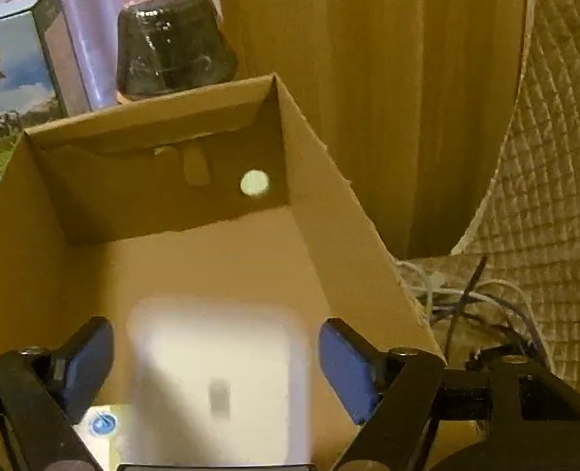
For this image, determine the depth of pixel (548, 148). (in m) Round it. 0.68
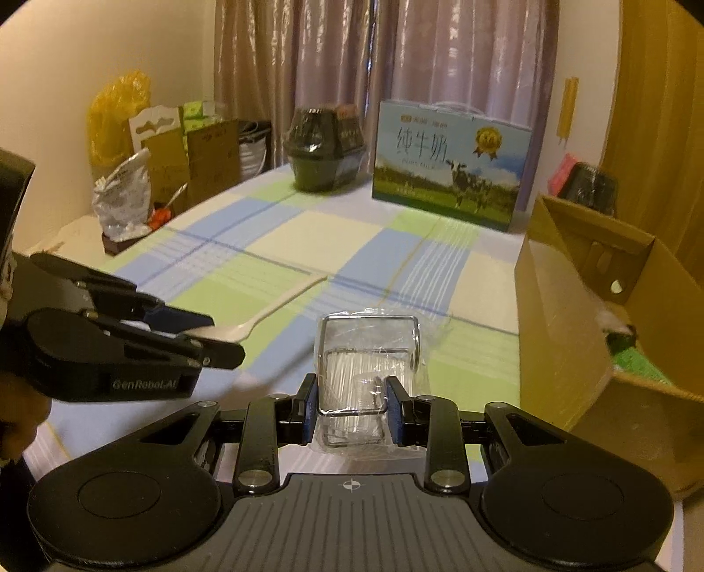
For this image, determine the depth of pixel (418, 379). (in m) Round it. 0.16
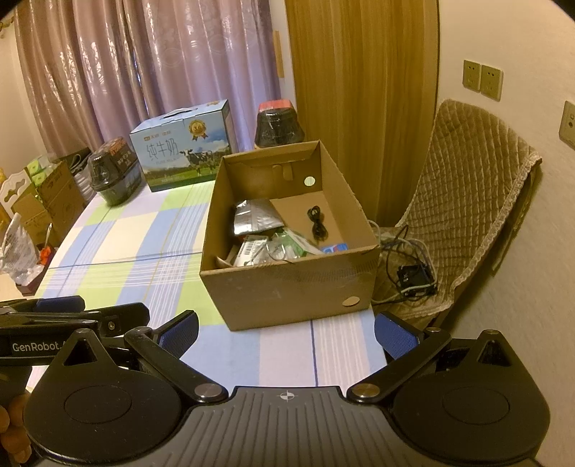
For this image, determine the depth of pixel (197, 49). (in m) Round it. 1.15
